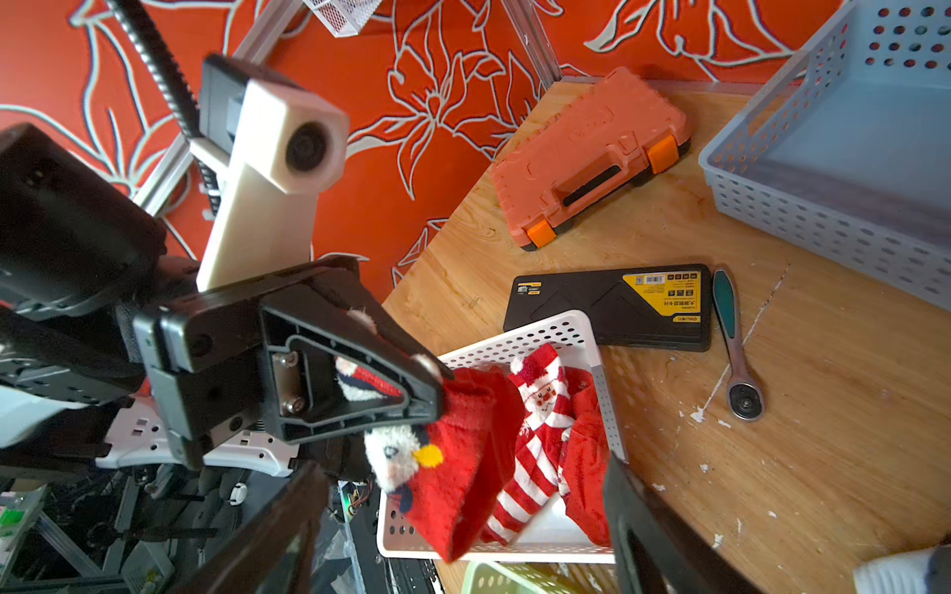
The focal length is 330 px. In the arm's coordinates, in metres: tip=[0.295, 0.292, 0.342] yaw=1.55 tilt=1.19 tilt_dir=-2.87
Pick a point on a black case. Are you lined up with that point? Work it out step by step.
Black case: pixel (608, 307)
Spot straight below the gripper: (670, 530)
Error right in the picture ≈ 0.004 m
Error up in the picture ≈ 0.212 m
Picture right, in the arm's axes = (cos(yaw), sin(yaw)) = (cos(1.55), sin(1.55)) = (0.021, 1.000)
Picture up, in the arm's axes = (-sin(yaw), cos(yaw)) = (-1.000, 0.021)
Move = error right · picture right + error up · picture up = 0.004 · (0.021, 1.000) + 0.212 · (-1.000, 0.021) = (-0.212, 0.008) m
Target = tip + move = (0.295, 0.292) + (-0.212, 0.008) = (0.083, 0.300) m
Distance to move = √((-0.212)² + 0.008²) = 0.212 m
Lined up (within 0.02 m)? 0.212 ≥ 0.02, so no
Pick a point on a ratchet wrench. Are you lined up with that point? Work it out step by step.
Ratchet wrench: pixel (735, 351)
Spot straight below the gripper: (670, 530)
Error right in the picture ≈ 0.104 m
Error up in the picture ≈ 0.136 m
Picture right, in the arm's axes = (cos(yaw), sin(yaw)) = (cos(1.55), sin(1.55)) = (0.021, 1.000)
Picture up, in the arm's axes = (-sin(yaw), cos(yaw)) = (-1.000, 0.021)
Move = error right · picture right + error up · picture up = 0.104 · (0.021, 1.000) + 0.136 · (-1.000, 0.021) = (-0.134, 0.107) m
Target = tip + move = (0.295, 0.292) + (-0.134, 0.107) = (0.161, 0.399) m
Distance to move = √((-0.134)² + 0.107²) = 0.171 m
Lined up (within 0.02 m)? 0.171 ≥ 0.02, so no
